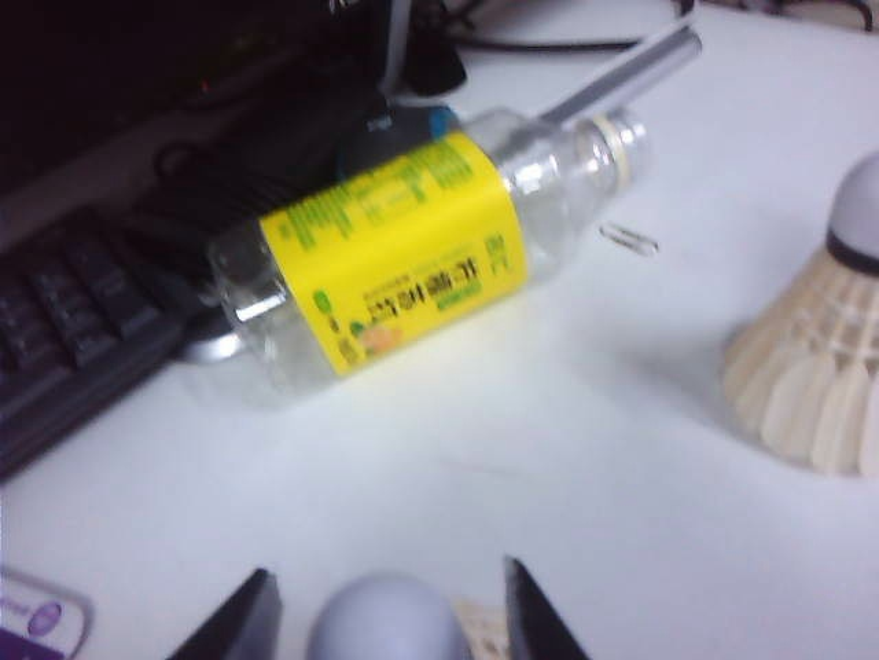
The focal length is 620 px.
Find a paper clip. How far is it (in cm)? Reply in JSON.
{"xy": [631, 241], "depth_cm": 26.3}
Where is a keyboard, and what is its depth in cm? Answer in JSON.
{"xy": [69, 345], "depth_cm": 25.0}
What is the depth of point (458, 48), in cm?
41.6
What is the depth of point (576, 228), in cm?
26.1
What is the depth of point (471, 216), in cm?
21.6
